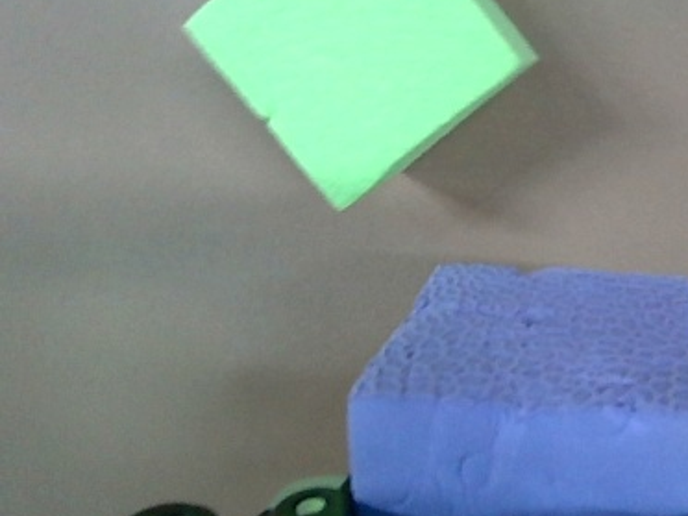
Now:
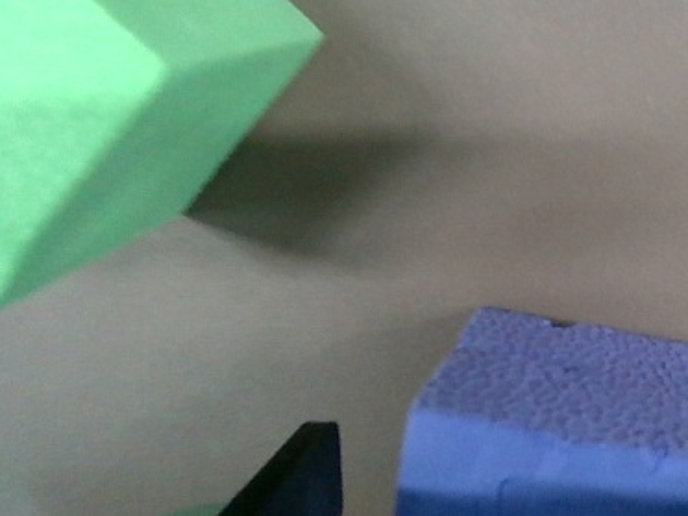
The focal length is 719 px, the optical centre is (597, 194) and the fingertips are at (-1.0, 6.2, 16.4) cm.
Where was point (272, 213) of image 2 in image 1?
[469, 181]
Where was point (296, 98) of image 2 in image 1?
[507, 100]
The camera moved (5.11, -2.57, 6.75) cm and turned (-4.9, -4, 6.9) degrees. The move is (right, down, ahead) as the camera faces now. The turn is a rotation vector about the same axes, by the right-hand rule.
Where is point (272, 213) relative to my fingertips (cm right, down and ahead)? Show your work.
Match in image 1: (469, 181)
Lens distortion: small
With the camera's turn undone = (469, 181) rotated by (4.9, 4, -6.9) degrees = (515, 132)
Shift in x = 515 − 272 = 243 px
Pixels from centre = 515 − 597 = -82 px
Depth = (focal length × move right − pixels from centre × move ahead) / shift = (719 × 5.11 − (-82) × 6.75) / 243 = (3674.09 − (-553.5)) / 243 = 4227.59 / 243 = 17.4 cm
Right of the camera = (x − centre x) × depth / focal length = (272 − 597) × 17.4 / 719 = -7.9 cm
Down from the camera = (y − centre y) × depth / focal length = (213 − 194) × 17.4 / 719 = 0.5 cm
From the fingertips = (right, down, depth) − fingertips = (-7.9, 0.5, 17.4) − (-1.0, 6.2, 16.4) = (-6.9, -5.7, 1.0) cm
Between the fingers? no
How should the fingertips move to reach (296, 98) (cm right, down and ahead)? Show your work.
Match in image 1: (507, 100)
Lens distortion: small
With the camera's turn undone = (507, 100) rotated by (4.9, 4, -6.9) degrees = (542, 46)
Shift in x = 542 − 296 = 246 px
Pixels from centre = 542 − 597 = -55 px
Depth = (focal length × move right − pixels from centre × move ahead) / shift = (719 × 5.11 − (-55) × 6.75) / 246 = (3674.09 − (-371.25)) / 246 = 4045.34 / 246 = 16.4 cm
Right of the camera = (x − centre x) × depth / focal length = (296 − 597) × 16.4 / 719 = -6.9 cm
Down from the camera = (y − centre y) × depth / focal length = (98 − 194) × 16.4 / 719 = -2.2 cm
From the fingertips = (right, down, depth) − fingertips = (-6.9, -2.2, 16.4) − (-1.0, 6.2, 16.4) = (-5.9, -8.4, 0.0) cm
Between the fingers? no
